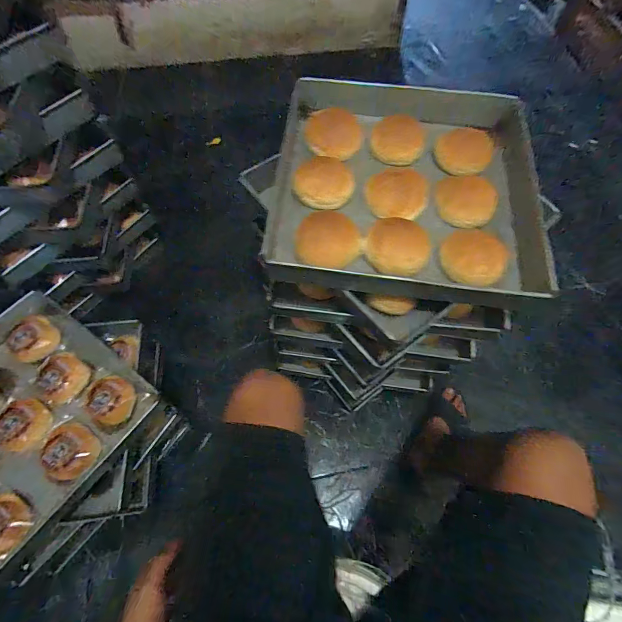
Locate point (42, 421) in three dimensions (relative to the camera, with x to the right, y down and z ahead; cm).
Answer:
(-54.5, 22.5, 71.0)

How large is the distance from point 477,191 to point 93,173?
0.908 meters

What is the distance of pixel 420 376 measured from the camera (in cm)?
93.5

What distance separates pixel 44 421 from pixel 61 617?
42.3 centimetres

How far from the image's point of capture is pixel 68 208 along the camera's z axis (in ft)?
2.892

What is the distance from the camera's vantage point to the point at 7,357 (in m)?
0.755

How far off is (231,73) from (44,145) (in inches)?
25.48

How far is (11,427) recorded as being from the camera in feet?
2.244

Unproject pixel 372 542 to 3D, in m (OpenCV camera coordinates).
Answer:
(0.148, 0.558, 0.841)

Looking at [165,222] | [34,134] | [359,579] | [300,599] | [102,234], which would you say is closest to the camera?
[359,579]

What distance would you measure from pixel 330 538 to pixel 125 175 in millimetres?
1094

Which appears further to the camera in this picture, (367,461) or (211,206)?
(211,206)

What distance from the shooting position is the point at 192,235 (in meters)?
1.055

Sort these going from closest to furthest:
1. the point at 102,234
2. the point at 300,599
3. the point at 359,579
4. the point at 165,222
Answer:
the point at 359,579, the point at 300,599, the point at 102,234, the point at 165,222

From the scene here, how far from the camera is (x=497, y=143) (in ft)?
2.154

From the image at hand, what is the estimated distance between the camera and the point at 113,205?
97.5 centimetres

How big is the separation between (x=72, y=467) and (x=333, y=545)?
604 mm

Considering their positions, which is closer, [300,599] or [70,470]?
[70,470]

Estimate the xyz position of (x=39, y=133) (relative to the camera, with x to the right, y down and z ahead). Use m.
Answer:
(-0.573, -0.374, 0.737)

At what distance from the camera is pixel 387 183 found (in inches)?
22.37

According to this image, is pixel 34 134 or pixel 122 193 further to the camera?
pixel 122 193

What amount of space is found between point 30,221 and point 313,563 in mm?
1063

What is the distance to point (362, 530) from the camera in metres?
0.857
